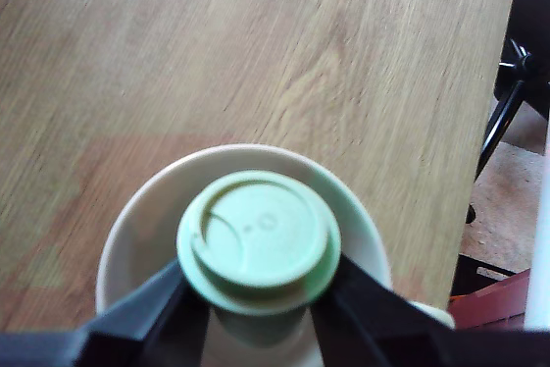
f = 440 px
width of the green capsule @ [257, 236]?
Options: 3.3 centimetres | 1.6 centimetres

3.3 centimetres

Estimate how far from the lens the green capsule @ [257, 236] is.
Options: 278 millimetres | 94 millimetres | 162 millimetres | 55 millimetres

94 millimetres

